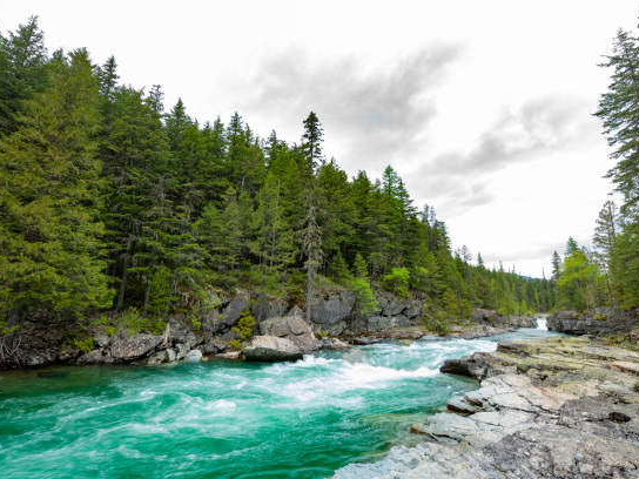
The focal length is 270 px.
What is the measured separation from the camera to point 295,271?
29.8 meters

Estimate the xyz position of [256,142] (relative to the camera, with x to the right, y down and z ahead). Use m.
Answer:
(-8.61, -13.15, 36.11)

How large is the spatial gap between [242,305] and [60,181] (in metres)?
13.8

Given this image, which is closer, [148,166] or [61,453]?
[61,453]

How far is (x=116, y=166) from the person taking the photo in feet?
64.4

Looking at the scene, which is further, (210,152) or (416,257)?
(416,257)

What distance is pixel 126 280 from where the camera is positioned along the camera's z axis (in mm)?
18827

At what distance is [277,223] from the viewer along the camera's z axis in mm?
25698

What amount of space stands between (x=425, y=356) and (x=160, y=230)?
21.3 metres

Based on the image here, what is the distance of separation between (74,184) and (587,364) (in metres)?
25.6

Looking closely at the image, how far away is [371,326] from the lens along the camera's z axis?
105 feet

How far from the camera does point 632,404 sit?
730 cm

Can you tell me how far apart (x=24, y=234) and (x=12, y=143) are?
186 inches

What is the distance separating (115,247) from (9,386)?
11159 millimetres

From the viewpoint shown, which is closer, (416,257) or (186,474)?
(186,474)

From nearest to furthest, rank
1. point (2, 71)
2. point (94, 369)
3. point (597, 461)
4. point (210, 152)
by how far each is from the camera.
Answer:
point (597, 461), point (94, 369), point (2, 71), point (210, 152)

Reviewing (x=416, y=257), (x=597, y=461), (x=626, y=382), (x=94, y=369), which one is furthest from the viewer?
(x=416, y=257)

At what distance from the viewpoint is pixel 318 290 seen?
91.2 feet

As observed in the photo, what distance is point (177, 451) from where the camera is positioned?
6.36 m

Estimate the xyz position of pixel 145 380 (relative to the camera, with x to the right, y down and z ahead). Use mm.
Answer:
(-7927, 6411, 11836)

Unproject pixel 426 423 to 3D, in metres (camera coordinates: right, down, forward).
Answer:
(2.84, 4.89, 7.29)

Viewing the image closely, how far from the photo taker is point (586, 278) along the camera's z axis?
52999 millimetres

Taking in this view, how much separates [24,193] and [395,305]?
35497mm
